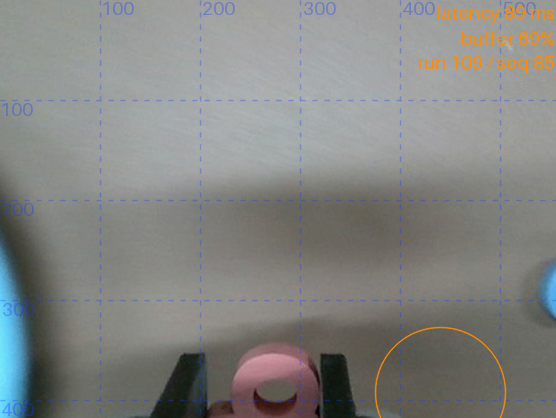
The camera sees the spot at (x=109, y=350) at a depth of 204mm.
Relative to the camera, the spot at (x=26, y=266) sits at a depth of 203mm.
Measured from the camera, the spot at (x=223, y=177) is 197mm away.
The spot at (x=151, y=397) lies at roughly 205mm from the camera.
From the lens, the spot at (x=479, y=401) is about 199mm away.
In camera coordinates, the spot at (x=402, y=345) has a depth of 198mm.
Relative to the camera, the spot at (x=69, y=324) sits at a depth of 204mm.
